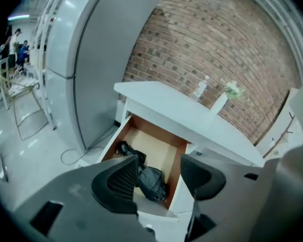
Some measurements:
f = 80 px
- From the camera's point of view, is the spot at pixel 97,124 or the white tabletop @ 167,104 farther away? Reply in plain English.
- Of the white tabletop @ 167,104 and the spot at pixel 97,124, the one with the larger depth is the spot at pixel 97,124.
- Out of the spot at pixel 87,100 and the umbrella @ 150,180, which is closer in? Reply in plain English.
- Between the spot at pixel 87,100 and the umbrella @ 150,180, the one more in the foreground is the umbrella @ 150,180.
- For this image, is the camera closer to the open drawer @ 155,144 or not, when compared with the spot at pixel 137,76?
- Yes.
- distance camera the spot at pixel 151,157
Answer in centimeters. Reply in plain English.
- The range from the camera to the spot at pixel 151,157 is 35.4 cm.
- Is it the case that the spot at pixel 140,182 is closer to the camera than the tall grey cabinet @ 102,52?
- Yes.
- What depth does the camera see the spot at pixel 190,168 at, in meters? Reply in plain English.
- The distance from the camera to the spot at pixel 190,168 is 0.068 m.
